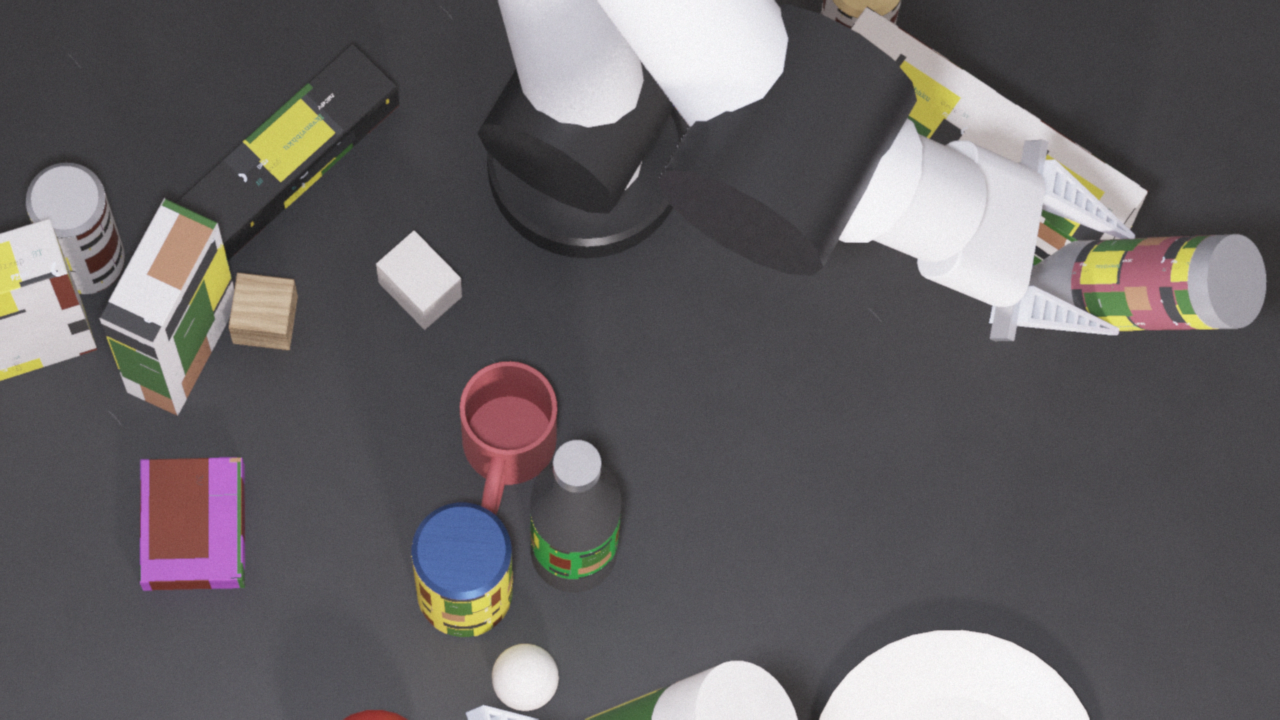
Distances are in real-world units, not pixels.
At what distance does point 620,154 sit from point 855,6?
0.20 meters

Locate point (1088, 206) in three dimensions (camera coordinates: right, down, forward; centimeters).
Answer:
(27.7, -9.5, 231.6)

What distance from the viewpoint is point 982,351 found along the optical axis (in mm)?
2646

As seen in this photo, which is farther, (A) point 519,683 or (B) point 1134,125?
(B) point 1134,125

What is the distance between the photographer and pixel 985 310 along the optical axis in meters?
2.65

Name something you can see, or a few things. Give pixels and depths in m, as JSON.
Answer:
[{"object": "ball", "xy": [525, 677], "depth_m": 2.524}, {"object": "mug", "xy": [508, 426], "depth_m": 2.617}]

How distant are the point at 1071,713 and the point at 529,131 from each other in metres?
0.54

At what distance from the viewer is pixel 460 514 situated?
2476 mm

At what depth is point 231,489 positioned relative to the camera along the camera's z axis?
257.6cm

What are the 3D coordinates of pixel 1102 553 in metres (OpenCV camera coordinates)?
(0.322, 0.135, 2.605)

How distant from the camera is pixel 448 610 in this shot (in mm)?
2499

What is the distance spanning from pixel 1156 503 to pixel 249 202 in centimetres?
66.8

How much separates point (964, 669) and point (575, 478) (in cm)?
35.5

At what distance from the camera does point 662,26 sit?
6.884 feet

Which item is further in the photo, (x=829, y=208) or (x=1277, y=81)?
(x=1277, y=81)

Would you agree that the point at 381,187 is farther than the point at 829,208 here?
Yes

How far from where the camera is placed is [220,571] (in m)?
2.56

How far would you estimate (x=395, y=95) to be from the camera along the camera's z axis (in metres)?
2.66
